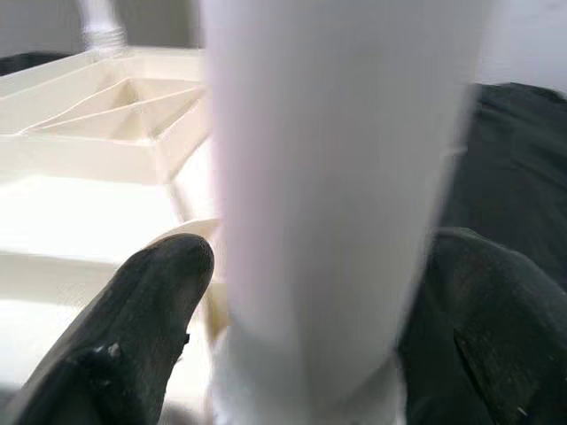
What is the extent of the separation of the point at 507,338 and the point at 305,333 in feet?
0.122

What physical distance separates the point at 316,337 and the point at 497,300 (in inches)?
1.39

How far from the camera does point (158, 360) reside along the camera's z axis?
67 mm

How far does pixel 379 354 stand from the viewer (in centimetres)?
8.0

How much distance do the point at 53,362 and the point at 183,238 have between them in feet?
0.124

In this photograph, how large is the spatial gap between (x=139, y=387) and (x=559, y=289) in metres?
0.077

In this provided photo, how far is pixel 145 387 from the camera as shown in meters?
0.063

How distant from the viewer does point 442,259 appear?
3.22 inches

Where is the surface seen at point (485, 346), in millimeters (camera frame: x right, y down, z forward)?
(39, 27, 69)

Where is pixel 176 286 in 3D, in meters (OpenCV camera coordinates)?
(-0.023, 0.017, 0.076)

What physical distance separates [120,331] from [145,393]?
1.3cm

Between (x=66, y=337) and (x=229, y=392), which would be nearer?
(x=66, y=337)

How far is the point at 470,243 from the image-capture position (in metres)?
0.077

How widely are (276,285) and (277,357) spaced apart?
0.020 metres

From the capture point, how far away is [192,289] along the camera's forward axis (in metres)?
0.083

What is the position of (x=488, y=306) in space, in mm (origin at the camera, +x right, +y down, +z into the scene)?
(40, 19, 69)

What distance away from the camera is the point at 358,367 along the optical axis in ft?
0.256

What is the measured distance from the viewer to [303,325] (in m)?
0.070

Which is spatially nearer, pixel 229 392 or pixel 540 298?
pixel 540 298

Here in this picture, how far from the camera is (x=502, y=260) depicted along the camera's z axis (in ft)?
0.231
